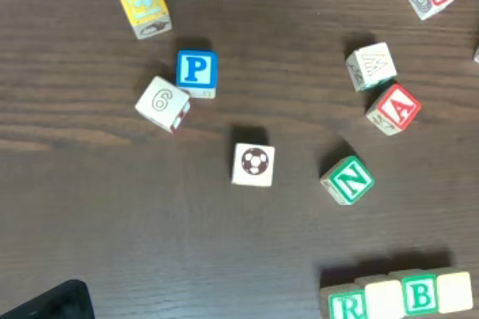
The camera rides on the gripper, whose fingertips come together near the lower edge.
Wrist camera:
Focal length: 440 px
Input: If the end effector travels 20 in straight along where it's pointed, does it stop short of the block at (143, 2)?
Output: No
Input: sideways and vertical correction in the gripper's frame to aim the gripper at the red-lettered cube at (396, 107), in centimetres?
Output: Right 7.9 cm and down 5.7 cm
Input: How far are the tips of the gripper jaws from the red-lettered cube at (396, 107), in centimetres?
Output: Roughly 29.2 cm
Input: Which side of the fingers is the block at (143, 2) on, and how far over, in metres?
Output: Left 0.122 m
